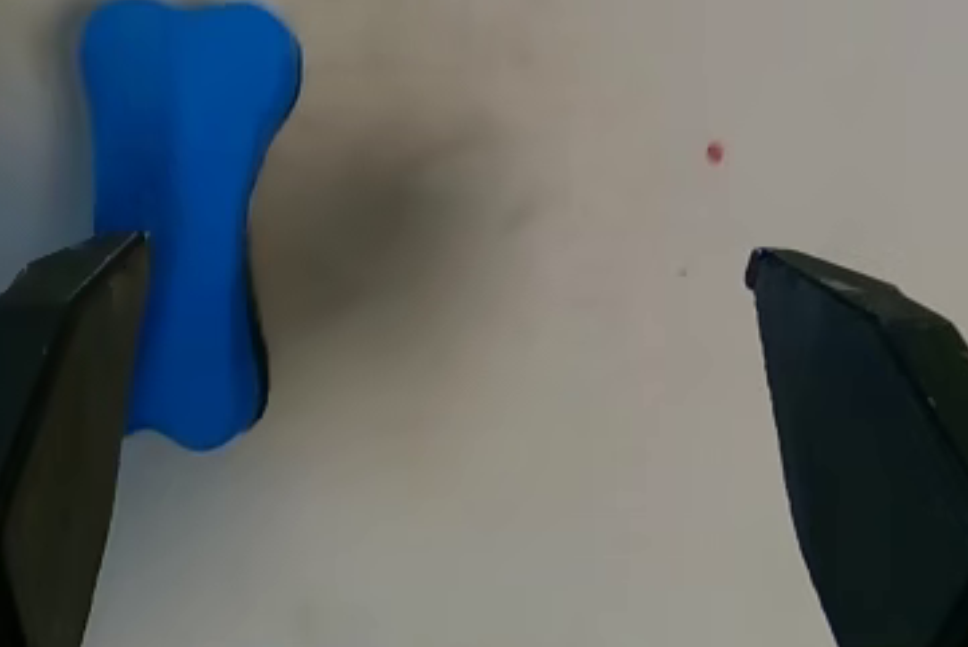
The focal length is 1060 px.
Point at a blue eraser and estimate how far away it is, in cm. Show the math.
Position in the image: (191, 84)
Opposite edges: (190, 6), (190, 446)
Size in the image = 446 - 6 = 440 px
True size ~ 7.3 cm
Distance from the camera = focal length * true size / size in the image = 1060 * 7.3 / 440 = 17.6 cm
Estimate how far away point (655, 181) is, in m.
0.20
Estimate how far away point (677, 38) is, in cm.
19.6
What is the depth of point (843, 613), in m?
0.10
